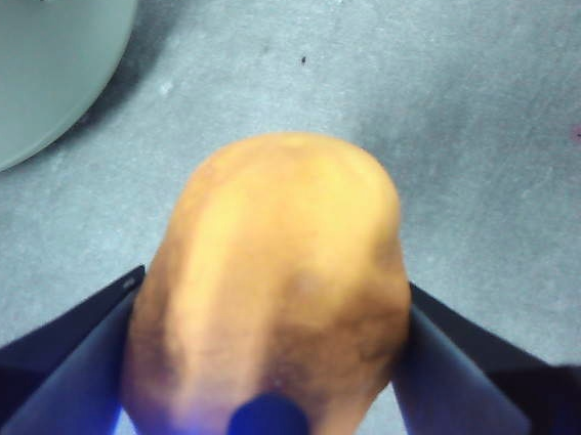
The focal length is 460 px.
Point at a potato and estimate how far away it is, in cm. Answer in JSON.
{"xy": [273, 272], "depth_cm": 8.3}
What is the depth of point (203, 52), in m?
0.291
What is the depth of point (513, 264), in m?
0.253
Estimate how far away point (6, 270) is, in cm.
28.7
